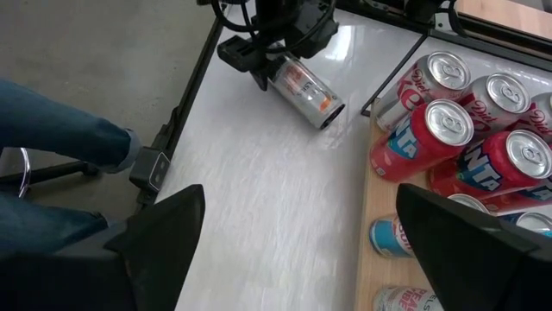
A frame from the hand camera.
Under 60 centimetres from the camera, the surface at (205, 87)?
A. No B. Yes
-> B
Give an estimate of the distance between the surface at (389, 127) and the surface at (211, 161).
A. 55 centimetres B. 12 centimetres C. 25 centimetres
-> C
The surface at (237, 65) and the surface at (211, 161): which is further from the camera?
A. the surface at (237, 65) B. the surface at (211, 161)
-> B
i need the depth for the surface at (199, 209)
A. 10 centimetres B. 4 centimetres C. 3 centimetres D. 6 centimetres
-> A
